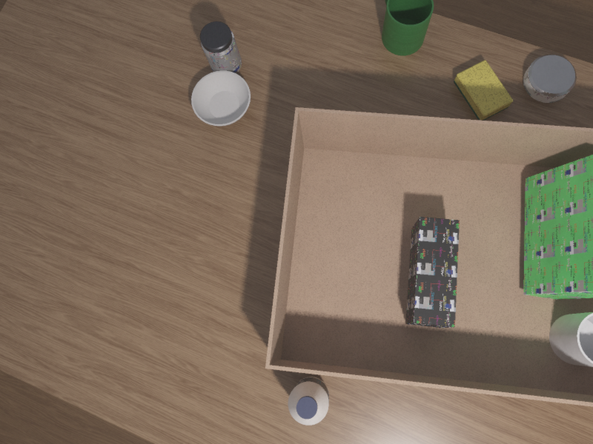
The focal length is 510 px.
- range to the sponge at <482, 90>: 945 millimeters
- the can at <549, 78> camera range: 936 millimeters
- the bowl at <221, 98> camera depth: 1006 millimeters
- direct distance the sponge at <482, 90>–the can at <549, 78>: 120 millimeters
- the jar at <220, 47> depth: 918 millimeters
- depth at the spot at <542, 41>: 1681 millimeters
